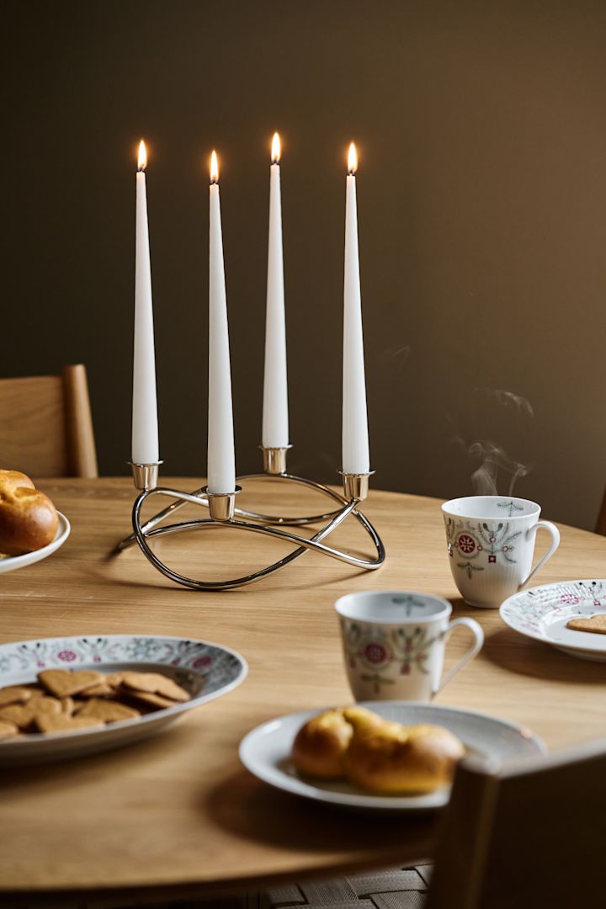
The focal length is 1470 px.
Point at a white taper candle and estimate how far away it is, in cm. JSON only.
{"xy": [219, 356], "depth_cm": 132.3}
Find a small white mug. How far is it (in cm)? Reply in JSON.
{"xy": [398, 645], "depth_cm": 101.4}
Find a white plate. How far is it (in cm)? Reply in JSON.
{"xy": [460, 723], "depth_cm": 96.8}
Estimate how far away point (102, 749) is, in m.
0.995
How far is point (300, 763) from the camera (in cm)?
92.8
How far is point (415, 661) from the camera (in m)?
1.019
